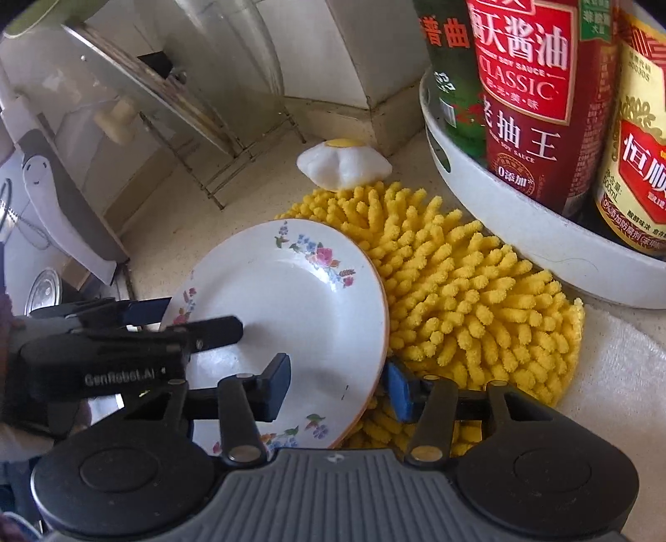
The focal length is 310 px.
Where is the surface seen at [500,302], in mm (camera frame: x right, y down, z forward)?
(83, 7, 143)

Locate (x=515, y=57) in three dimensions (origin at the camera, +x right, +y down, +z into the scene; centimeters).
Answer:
(6.2, -8.0, 7.2)

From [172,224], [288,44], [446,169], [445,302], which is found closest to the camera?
[445,302]

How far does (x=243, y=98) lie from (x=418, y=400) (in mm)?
277

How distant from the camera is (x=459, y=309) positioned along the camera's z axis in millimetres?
151

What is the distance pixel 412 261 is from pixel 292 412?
0.107m

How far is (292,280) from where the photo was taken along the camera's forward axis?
20.2 cm

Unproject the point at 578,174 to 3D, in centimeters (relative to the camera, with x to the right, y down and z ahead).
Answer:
(10.7, -5.1, 10.1)

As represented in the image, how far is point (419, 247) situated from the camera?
17.9cm

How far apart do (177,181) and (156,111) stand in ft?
0.566

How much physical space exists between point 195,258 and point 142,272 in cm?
9.6

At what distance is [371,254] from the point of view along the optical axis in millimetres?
187

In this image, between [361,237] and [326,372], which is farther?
[361,237]

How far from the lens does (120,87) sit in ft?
0.686

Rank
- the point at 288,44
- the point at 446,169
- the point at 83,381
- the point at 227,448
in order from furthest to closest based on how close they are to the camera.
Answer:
the point at 288,44 > the point at 446,169 > the point at 83,381 > the point at 227,448

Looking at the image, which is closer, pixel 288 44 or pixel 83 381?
pixel 83 381

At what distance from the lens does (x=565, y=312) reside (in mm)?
128

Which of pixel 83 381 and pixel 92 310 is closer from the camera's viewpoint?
pixel 83 381

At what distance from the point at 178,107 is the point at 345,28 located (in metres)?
0.137

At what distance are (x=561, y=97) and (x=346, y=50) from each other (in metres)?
0.178

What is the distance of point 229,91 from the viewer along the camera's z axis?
227 mm

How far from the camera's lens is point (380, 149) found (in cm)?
24.4

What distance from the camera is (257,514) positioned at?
4.0 centimetres
